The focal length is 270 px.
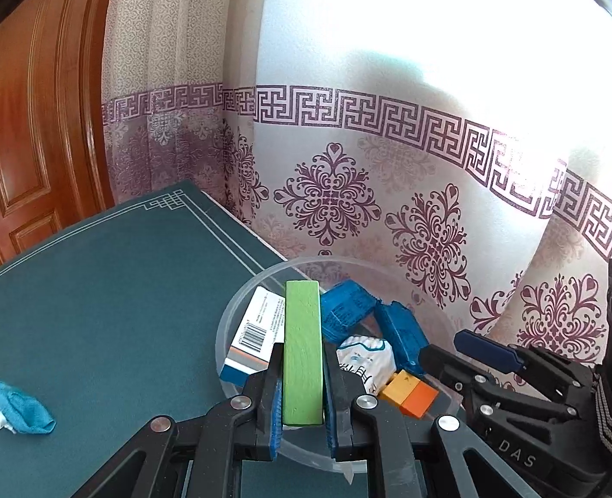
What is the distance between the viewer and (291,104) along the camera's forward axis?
277 millimetres

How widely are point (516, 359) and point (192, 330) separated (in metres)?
0.285

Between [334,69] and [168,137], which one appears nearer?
[334,69]

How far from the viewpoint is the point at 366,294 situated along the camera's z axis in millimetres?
279

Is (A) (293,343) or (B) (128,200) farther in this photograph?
(B) (128,200)

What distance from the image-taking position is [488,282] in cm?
18.4

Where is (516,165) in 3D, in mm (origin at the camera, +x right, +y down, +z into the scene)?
(147, -65, 140)

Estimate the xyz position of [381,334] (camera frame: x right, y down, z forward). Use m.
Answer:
(0.076, 0.084, 0.251)

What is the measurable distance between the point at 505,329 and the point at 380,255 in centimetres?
19.2

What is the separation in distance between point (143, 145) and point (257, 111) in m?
0.265

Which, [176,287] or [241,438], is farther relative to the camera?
[176,287]

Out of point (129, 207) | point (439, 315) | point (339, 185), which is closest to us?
point (439, 315)

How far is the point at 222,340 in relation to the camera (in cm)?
20.0

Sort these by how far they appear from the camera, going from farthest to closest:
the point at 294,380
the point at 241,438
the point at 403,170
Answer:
the point at 403,170
the point at 294,380
the point at 241,438

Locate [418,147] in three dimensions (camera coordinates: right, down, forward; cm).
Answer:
(12.0, -11.2, 25.8)

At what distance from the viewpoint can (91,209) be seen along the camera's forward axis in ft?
2.110

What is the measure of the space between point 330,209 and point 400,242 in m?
0.107

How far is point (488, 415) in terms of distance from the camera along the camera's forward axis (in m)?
0.079

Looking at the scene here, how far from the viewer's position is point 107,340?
0.211 metres

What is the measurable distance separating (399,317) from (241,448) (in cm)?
22.2

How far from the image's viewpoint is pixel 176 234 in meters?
0.370

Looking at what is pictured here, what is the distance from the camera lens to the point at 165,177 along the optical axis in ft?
1.560

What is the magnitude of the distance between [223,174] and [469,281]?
50.0cm
